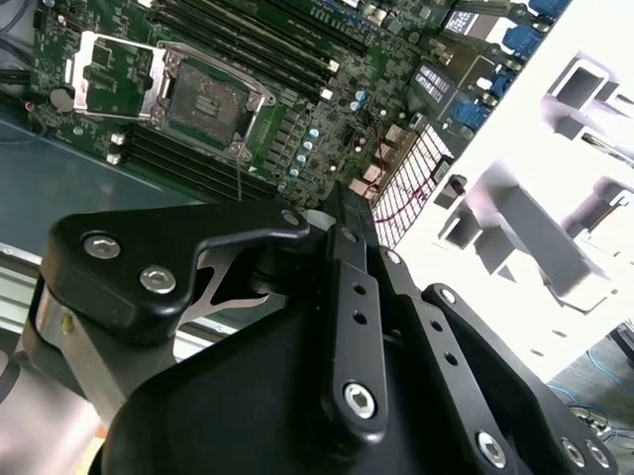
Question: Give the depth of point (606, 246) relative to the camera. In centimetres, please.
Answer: It's roughly 39.3 cm from the lens.

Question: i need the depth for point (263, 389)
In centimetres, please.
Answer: 6.5 cm or so.

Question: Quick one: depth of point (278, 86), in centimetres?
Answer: Maybe 32.4 cm.

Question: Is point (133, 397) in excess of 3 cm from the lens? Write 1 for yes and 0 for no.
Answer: 1

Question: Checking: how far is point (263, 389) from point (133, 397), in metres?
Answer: I get 0.020 m.

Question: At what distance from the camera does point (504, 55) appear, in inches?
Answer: 8.0 in or so.

